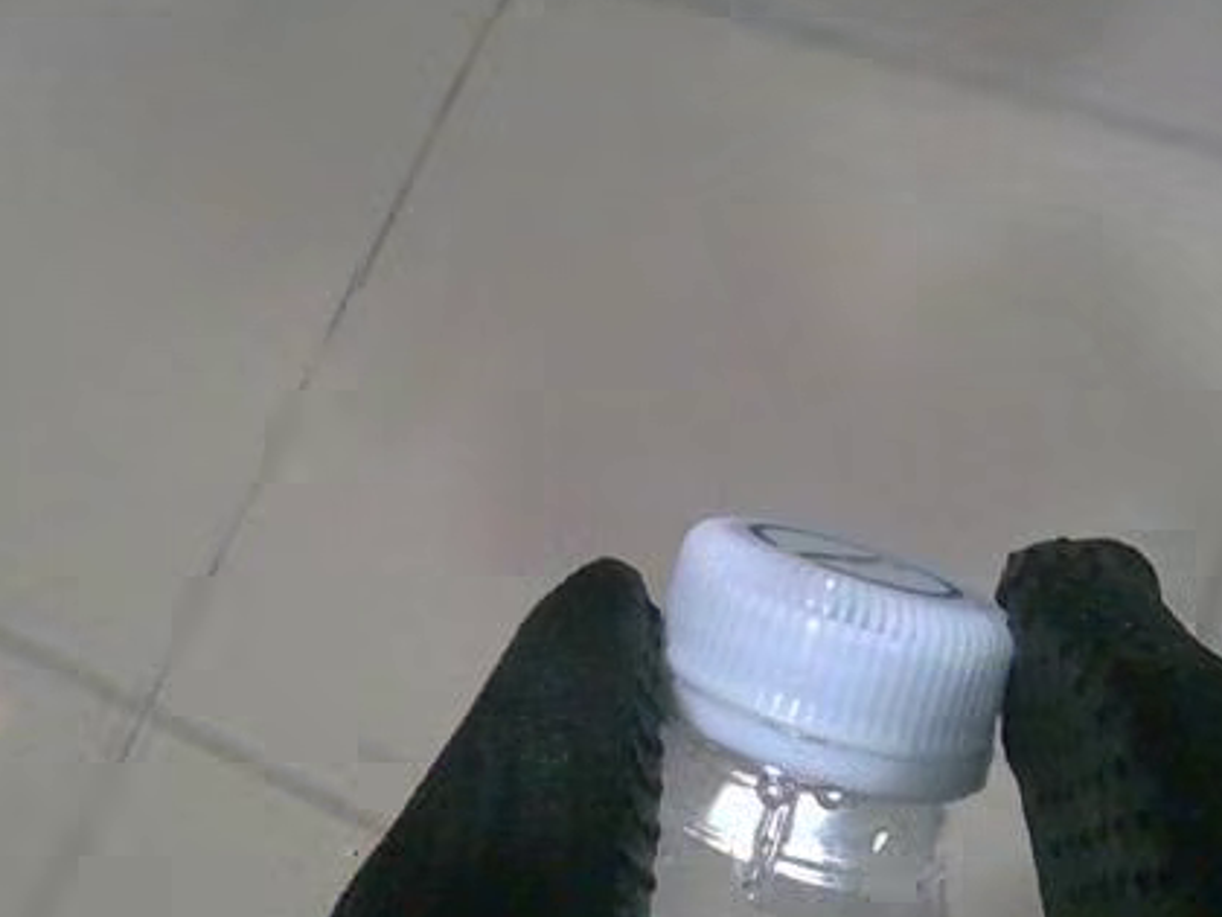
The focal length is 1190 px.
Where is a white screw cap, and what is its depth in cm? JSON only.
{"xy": [830, 662], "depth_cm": 8.9}
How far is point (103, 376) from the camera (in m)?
0.781
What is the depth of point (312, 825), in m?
0.659
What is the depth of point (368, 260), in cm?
75.5
